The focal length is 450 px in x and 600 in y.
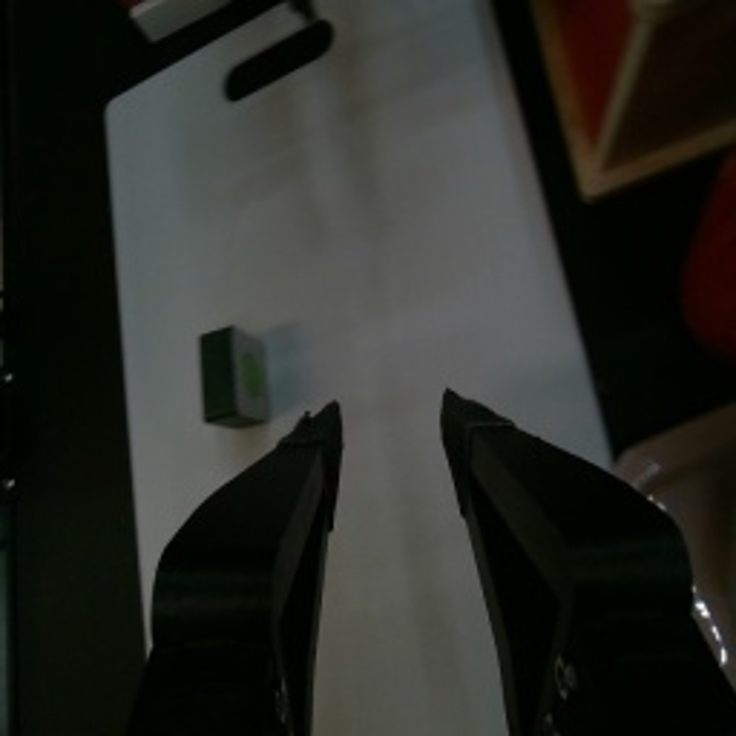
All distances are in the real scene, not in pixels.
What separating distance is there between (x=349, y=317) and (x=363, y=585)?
111mm

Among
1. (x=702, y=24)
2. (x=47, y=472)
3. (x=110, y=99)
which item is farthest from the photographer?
(x=110, y=99)

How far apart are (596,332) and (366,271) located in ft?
0.413

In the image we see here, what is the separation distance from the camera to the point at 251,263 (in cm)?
28.5

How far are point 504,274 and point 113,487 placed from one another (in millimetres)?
260

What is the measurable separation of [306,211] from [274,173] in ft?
0.105

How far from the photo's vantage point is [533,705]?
98 millimetres

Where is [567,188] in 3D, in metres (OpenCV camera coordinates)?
(0.106, -0.073, 0.241)

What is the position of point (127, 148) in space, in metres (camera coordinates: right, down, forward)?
(-0.178, -0.121, 0.327)

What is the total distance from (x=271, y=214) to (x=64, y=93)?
21.0cm

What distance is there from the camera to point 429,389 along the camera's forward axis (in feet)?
0.800

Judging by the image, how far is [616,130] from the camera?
0.663 ft

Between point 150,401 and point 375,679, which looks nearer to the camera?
point 375,679

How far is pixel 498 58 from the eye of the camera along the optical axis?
0.263 meters

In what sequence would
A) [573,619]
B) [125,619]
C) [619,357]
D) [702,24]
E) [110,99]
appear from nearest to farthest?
[573,619] < [702,24] < [619,357] < [125,619] < [110,99]

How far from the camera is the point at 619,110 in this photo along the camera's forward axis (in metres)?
0.193

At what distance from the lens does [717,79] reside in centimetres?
18.7

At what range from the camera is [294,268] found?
0.276 meters

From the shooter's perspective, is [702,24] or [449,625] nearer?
[702,24]

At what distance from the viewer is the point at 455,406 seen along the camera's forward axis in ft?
0.445

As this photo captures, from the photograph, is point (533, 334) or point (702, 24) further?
point (533, 334)

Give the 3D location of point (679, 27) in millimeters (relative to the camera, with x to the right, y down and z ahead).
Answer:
(109, -91, 158)

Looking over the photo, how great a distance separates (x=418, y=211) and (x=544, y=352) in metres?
0.093
